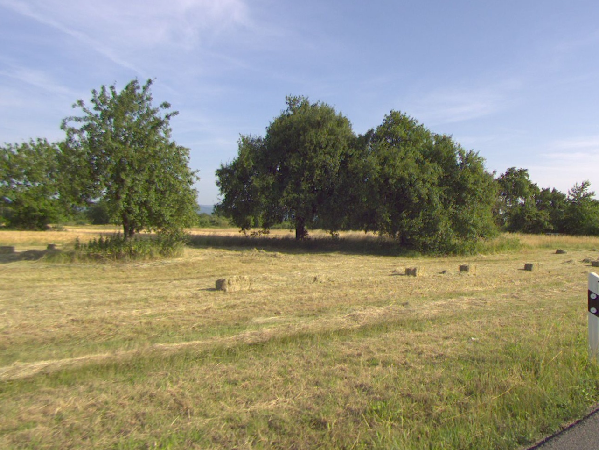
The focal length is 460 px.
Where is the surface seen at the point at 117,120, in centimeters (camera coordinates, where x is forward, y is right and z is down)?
(1831, -680, -378)

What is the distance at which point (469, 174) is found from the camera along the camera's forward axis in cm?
3138

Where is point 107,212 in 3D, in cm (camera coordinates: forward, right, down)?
(1760, -691, -41)

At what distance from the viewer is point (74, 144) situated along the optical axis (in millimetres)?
17822

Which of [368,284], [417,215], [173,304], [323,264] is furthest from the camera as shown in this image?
[417,215]

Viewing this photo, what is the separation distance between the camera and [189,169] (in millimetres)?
21372

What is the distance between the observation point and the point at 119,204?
17253 mm

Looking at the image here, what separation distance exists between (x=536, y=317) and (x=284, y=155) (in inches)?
1121

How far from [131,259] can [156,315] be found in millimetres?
10706

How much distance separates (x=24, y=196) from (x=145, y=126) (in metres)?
43.5

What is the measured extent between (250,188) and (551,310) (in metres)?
27.0

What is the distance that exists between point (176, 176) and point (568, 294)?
53.4ft

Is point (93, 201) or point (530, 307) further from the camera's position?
point (93, 201)

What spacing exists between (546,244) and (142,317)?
47.1 metres

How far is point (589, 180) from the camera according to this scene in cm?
6612

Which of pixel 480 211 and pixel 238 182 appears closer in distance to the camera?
pixel 480 211

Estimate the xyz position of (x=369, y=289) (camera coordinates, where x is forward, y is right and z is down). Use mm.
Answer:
(13096, 2008, 1785)

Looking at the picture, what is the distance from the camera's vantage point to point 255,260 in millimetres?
22577

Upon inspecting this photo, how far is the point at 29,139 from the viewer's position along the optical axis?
2291 inches

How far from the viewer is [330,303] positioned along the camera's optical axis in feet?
35.8

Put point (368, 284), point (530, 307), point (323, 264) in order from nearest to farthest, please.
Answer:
point (530, 307) < point (368, 284) < point (323, 264)

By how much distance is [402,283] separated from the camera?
1480cm

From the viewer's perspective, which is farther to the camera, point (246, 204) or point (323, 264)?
point (246, 204)
